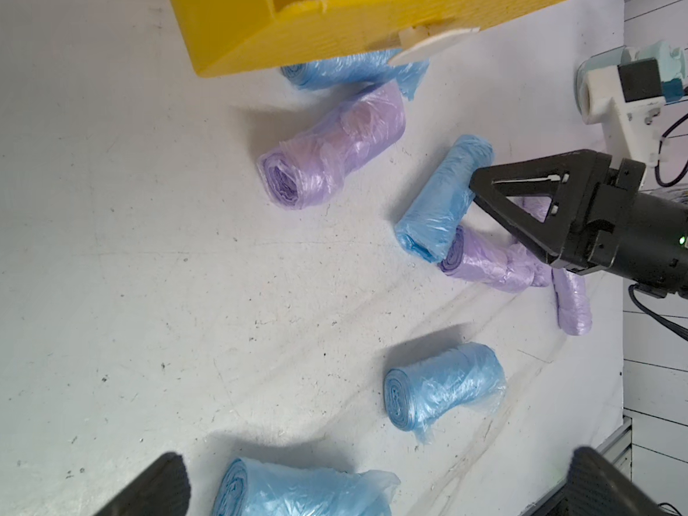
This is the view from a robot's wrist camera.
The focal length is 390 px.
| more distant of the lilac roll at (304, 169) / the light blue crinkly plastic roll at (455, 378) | the light blue crinkly plastic roll |
